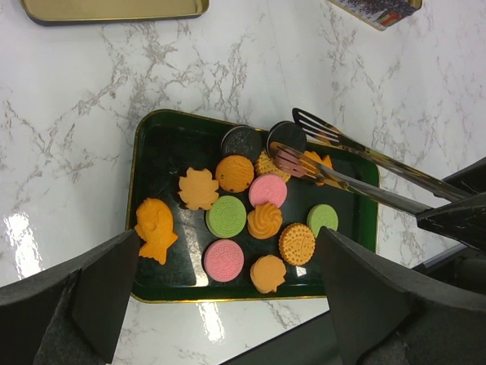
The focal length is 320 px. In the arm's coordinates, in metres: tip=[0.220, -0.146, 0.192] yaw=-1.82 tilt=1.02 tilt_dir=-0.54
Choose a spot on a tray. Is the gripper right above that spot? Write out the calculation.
Tray: pixel (48, 12)
Where the gripper would land: (156, 229)
Error right in the picture ≈ -0.095 m
Error up in the picture ≈ 0.192 m
Picture right, in the arm's axes = (cos(yaw), sin(yaw)) = (cos(-1.82), sin(-1.82)) = (-0.247, -0.969)
Picture up, in the arm's axes = (-sin(yaw), cos(yaw)) = (0.969, -0.247)
Move = error right * picture right + error up * picture up = -0.095 * (-0.247, -0.969) + 0.192 * (0.969, -0.247) = (0.210, 0.045) m
New position = tip + move = (0.220, -0.146) + (0.210, 0.045) = (0.430, -0.101) m
Distance to move = sqrt(0.210^2 + 0.045^2) = 0.215 m
Lined up (within 0.02 m)? 0.215 >= 0.02, so no
